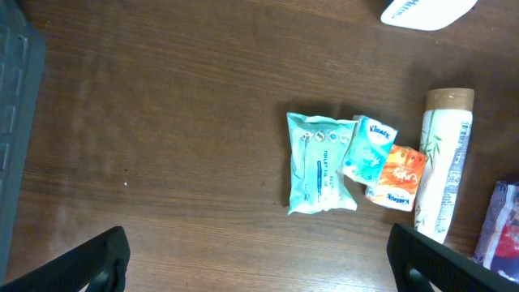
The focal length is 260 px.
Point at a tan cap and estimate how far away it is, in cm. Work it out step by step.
Location: (446, 98)
Edge pixels: (450, 88), (450, 109)
Span in the image = 109 - 88 = 21 px
Actual span ≈ 2.5 cm
Depth = focal length * actual span / span in the image = 260 * 2.5 / 21 = 31.0 cm
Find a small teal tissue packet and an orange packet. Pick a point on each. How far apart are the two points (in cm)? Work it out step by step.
Small teal tissue packet: pixel (319, 133), depth ≈ 30.5 cm
Orange packet: pixel (393, 194), depth ≈ 32.5 cm
Difference in the image plane ≈ 12.2 cm
Depth difference = 32.5 - 30.5 = 2.0 cm
Distance = sqrt(difference in the image plane^2 + depth difference^2) = sqrt(12.2^2 + 2.0^2) = 12.4 cm
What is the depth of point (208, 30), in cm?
31.8
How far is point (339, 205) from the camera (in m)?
0.316
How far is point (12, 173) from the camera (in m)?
0.277
